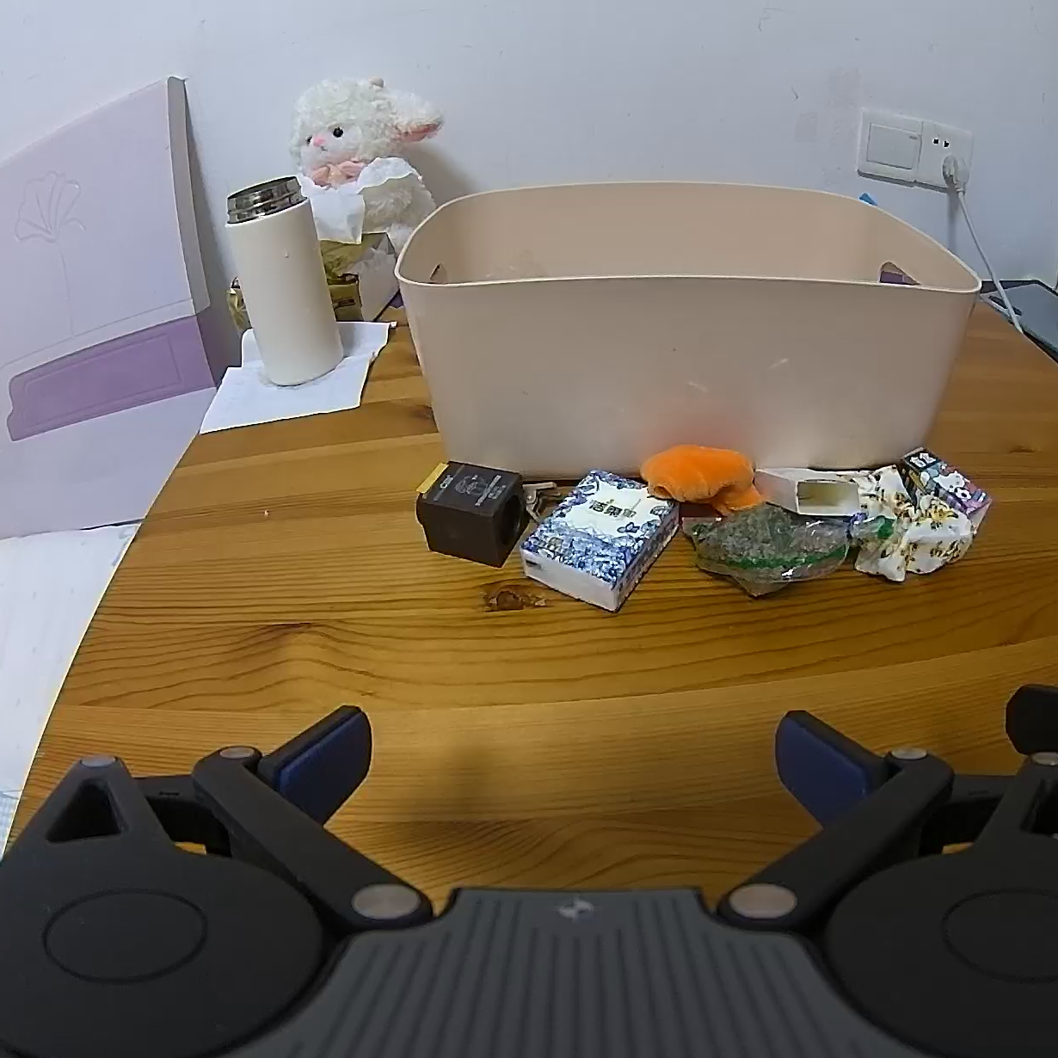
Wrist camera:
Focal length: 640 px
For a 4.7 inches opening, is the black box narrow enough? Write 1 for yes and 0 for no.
1

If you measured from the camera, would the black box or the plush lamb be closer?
The black box.

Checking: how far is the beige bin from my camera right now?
Approximately 10 inches.

